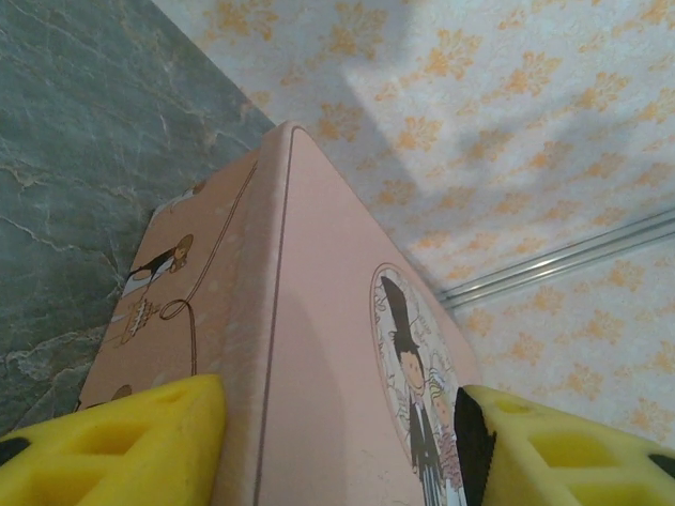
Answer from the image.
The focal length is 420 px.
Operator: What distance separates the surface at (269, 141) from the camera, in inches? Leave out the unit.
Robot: 6.5
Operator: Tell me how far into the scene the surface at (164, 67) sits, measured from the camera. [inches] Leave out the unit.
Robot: 10.3
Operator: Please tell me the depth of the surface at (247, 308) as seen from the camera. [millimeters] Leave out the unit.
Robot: 108
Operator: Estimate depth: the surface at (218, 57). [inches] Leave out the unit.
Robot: 13.3
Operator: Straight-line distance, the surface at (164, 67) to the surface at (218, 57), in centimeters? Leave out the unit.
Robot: 8.8
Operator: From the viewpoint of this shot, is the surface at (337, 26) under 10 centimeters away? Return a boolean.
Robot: False
